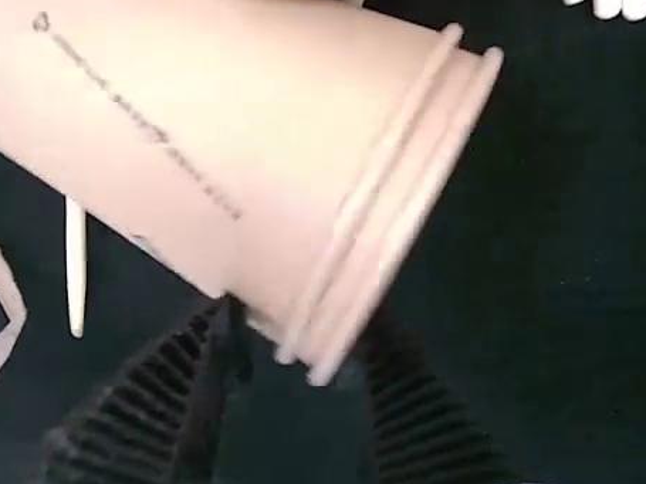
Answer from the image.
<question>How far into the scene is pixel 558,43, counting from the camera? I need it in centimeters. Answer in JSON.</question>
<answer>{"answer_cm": 15.5}</answer>
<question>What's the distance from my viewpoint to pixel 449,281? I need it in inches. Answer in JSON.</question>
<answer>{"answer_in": 7.6}</answer>
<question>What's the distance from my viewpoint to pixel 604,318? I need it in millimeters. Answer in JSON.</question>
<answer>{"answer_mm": 193}</answer>
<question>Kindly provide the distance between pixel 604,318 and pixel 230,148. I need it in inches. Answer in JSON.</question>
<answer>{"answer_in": 5.1}</answer>
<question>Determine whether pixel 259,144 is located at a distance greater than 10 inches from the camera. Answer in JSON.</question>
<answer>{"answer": false}</answer>
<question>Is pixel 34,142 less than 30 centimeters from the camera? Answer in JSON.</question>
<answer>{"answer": true}</answer>
